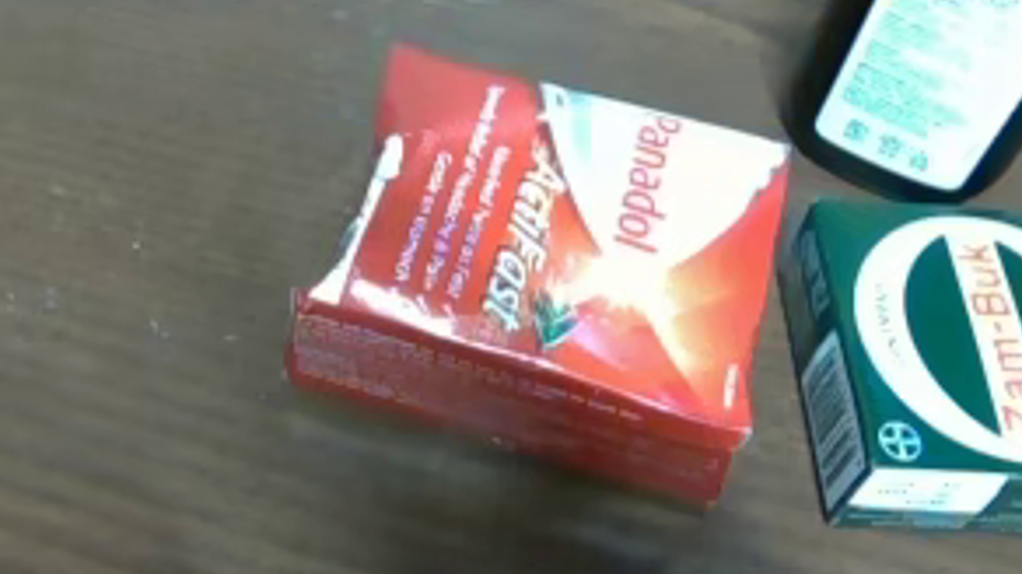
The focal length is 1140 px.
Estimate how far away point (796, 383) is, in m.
0.237
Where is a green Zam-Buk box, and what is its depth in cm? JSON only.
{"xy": [988, 393], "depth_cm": 21.0}
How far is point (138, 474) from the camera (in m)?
0.214
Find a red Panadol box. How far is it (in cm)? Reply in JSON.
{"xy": [537, 306], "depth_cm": 20.6}
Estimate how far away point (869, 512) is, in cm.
21.5
